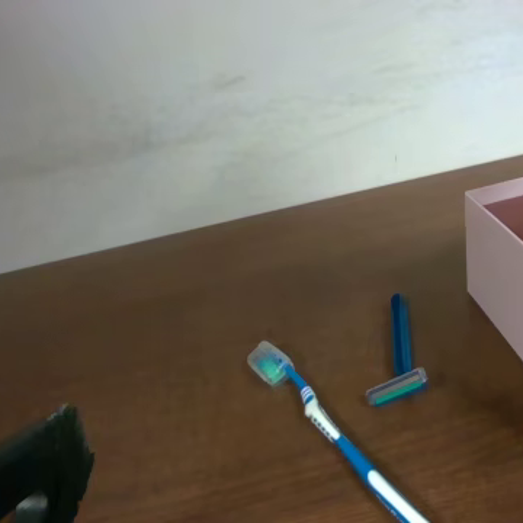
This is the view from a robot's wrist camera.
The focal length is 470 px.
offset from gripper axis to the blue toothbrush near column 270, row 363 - 36 mm left; 153 mm down
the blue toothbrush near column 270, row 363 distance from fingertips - 267 mm
